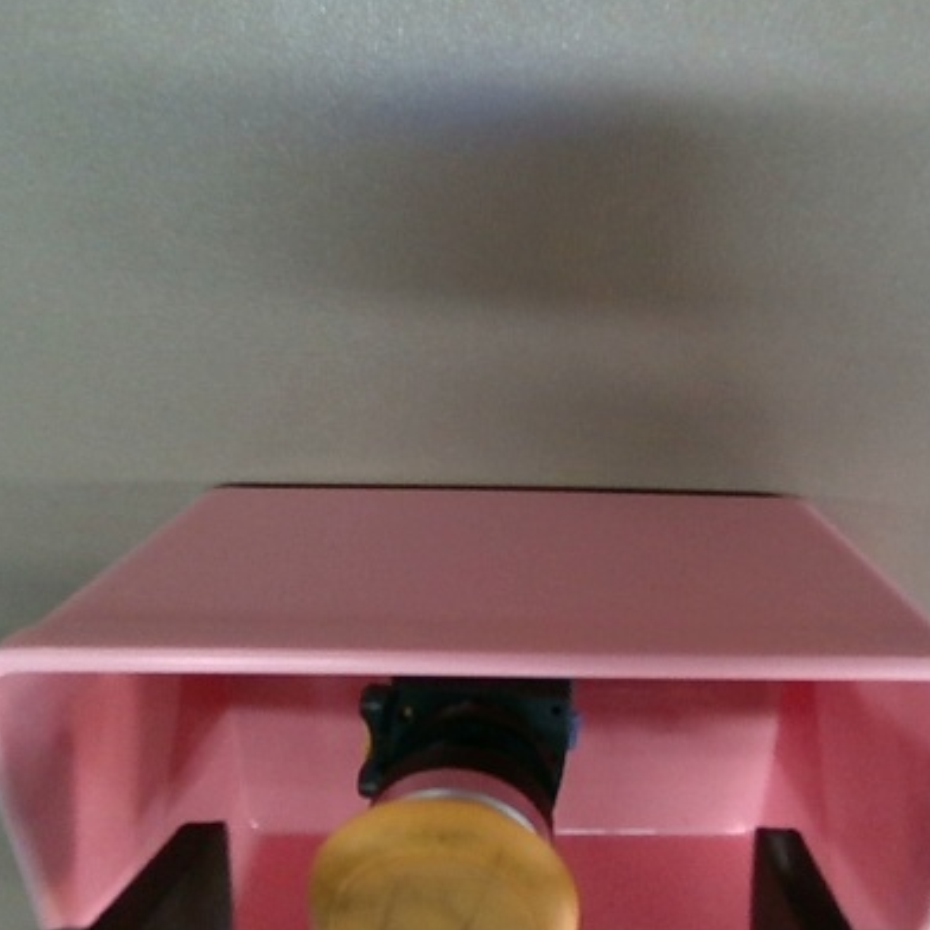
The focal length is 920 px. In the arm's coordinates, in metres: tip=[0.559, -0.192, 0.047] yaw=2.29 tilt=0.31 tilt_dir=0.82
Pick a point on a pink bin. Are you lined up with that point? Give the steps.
Pink bin: pixel (615, 596)
Spot straight below the gripper: (500, 852)
Offset right in the picture ≈ 0.020 m
Offset up in the picture ≈ 0.052 m
Picture right, in the arm's axes = (cos(yaw), sin(yaw)) = (cos(2.29), sin(2.29)) = (-0.659, 0.752)
Picture up, in the arm's axes = (-sin(yaw), cos(yaw)) = (-0.752, -0.659)
Move = offset right * picture right + offset up * picture up = 0.020 * (-0.659, 0.752) + 0.052 * (-0.752, -0.659) = (-0.052, -0.019) m
Goal = tip + move = (0.559, -0.192) + (-0.052, -0.019) = (0.507, -0.211) m
Length of the move = sqrt((-0.052)^2 + (-0.019)^2) = 0.055 m
Lined up (within 0.02 m)? 0.055 >= 0.02, so no
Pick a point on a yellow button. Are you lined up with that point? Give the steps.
Yellow button: pixel (442, 905)
Spot straight below the gripper: (500, 852)
Offset right in the picture ≈ -0.007 m
Offset up in the picture ≈ 0.024 m (measured in the arm's xy plane; from this camera angle, the point appears below the landing spot)
Picture right, in the arm's axes = (cos(yaw), sin(yaw)) = (cos(2.29), sin(2.29)) = (-0.659, 0.752)
Picture up, in the arm's axes = (-sin(yaw), cos(yaw)) = (-0.752, -0.659)
Move = offset right * picture right + offset up * picture up = -0.007 * (-0.659, 0.752) + 0.024 * (-0.752, -0.659) = (-0.013, -0.021) m
Goal = tip + move = (0.559, -0.192) + (-0.013, -0.021) = (0.546, -0.213) m
Length of the move = sqrt((-0.013)^2 + (-0.021)^2) = 0.025 m
Lined up (within 0.02 m)? 0.025 >= 0.02, so no
